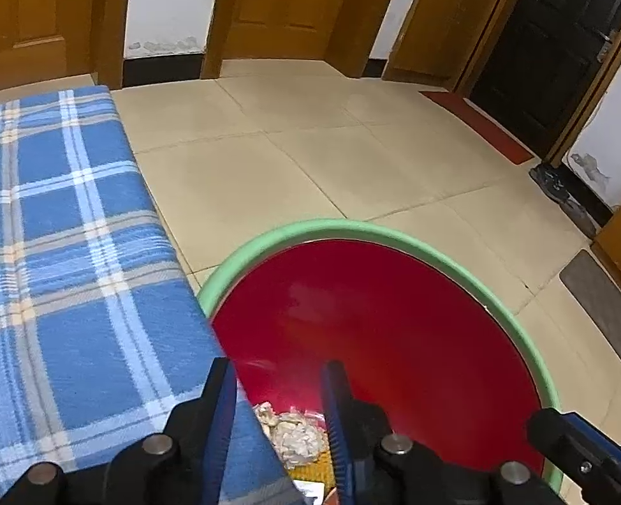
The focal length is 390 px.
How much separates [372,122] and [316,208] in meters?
0.755

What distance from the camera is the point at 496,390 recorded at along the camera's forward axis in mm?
261

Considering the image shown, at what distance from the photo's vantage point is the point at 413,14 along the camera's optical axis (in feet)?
6.189

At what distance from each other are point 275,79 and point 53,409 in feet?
5.975

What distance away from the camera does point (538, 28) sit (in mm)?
1968

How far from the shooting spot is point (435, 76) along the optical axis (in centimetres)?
241.2

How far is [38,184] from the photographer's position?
18.7 cm

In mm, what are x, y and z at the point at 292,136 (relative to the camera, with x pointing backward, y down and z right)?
(-1396, -425, -61)

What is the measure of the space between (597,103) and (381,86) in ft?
4.425

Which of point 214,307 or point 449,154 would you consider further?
point 449,154

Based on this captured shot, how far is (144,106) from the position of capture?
4.193 feet

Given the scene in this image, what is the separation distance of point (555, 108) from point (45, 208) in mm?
2723

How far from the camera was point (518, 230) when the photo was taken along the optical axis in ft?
4.828

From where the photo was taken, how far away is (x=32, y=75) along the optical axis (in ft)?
3.885

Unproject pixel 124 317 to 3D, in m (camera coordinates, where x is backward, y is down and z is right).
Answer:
(-0.155, 0.028, -0.080)

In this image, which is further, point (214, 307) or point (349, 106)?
point (349, 106)

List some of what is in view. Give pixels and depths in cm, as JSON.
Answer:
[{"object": "blue plaid tablecloth", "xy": [21, 244], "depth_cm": 16.0}]

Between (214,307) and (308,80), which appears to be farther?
(308,80)
